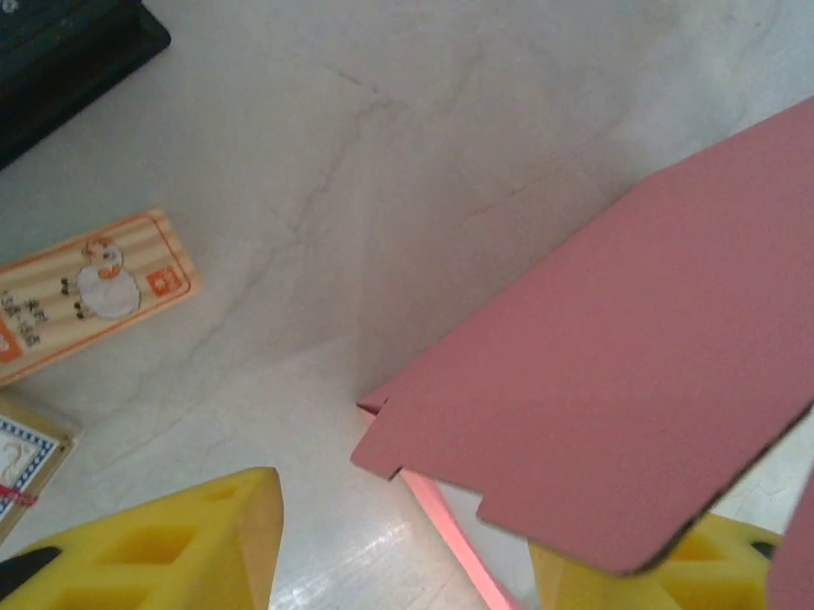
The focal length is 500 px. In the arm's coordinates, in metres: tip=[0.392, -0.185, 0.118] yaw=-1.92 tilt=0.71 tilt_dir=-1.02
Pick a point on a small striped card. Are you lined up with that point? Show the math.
Small striped card: pixel (89, 292)
Where the gripper would land, going straight down: (275, 426)
Gap right in the image ≈ -0.058 m
Gap up in the image ≈ 0.044 m
Image right, in the arm's axes = (cos(yaw), sin(yaw)) = (cos(-1.92), sin(-1.92)) = (-0.342, -0.940)
Image up, in the arm's axes = (-sin(yaw), cos(yaw)) = (0.940, -0.342)
Move = gap right · image right + gap up · image up = -0.058 · (-0.342, -0.940) + 0.044 · (0.940, -0.342) = (0.061, 0.039) m
Goal = tip + move = (0.392, -0.185) + (0.061, 0.039) = (0.453, -0.146) m
Distance to move = √(0.061² + 0.039²) = 0.072 m
Lined up (within 0.02 m)? 0.072 ≥ 0.02, so no
